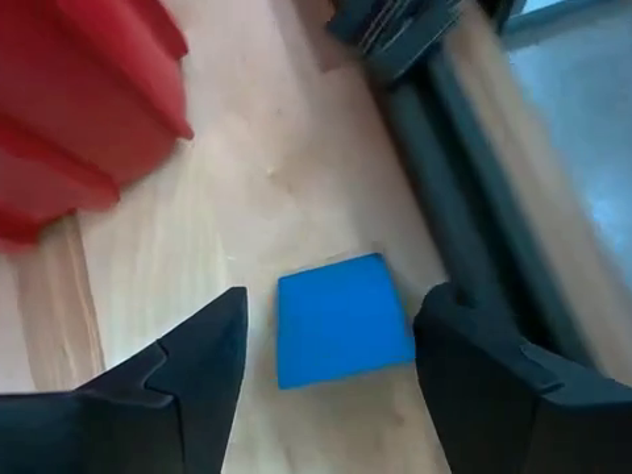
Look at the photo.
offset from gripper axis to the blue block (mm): right 0, down 3
